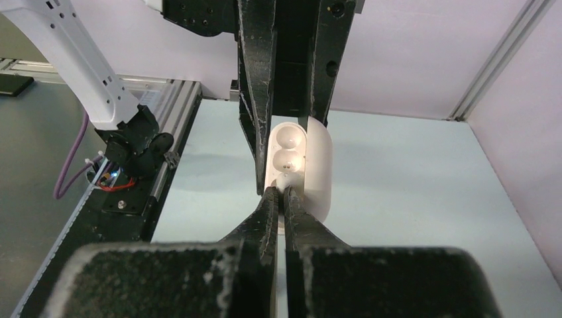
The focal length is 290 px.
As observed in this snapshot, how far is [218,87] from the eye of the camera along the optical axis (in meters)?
0.788

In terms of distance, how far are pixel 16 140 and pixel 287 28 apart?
0.706 metres

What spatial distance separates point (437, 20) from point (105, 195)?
2.522 feet

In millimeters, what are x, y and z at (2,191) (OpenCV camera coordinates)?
(-513, 58, 517)

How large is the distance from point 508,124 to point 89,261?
802 millimetres

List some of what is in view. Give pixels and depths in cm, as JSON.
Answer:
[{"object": "case", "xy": [319, 165], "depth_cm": 14.7}, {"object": "bud", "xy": [285, 180], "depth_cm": 15.4}]

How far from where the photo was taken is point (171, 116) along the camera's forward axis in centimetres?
67.8

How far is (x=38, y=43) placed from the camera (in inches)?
13.46

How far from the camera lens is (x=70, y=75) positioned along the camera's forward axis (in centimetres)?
37.7

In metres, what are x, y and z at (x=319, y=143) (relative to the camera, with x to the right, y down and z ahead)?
(0.019, -0.009, 0.153)

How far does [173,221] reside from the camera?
507mm

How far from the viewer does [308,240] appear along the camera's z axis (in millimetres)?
80

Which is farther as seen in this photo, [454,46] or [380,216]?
[454,46]

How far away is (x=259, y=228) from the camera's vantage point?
90 mm

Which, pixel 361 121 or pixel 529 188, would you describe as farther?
pixel 361 121

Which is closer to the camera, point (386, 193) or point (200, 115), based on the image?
point (386, 193)

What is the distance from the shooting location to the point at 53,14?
0.333 m

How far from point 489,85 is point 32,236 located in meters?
1.003
